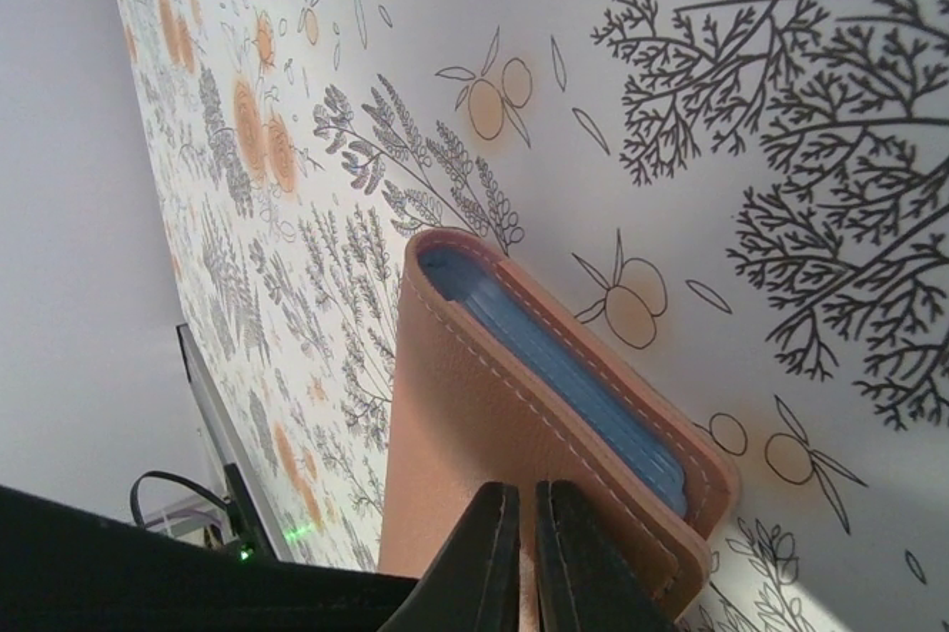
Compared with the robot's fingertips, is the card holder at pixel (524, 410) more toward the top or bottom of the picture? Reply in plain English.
The card holder at pixel (524, 410) is nearer the top of the picture than the robot's fingertips.

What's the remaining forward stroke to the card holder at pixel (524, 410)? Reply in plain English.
Approx. 7 mm.

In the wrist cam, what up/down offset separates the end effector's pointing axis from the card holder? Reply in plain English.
15 mm up.

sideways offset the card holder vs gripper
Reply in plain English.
2 mm left, roughly.

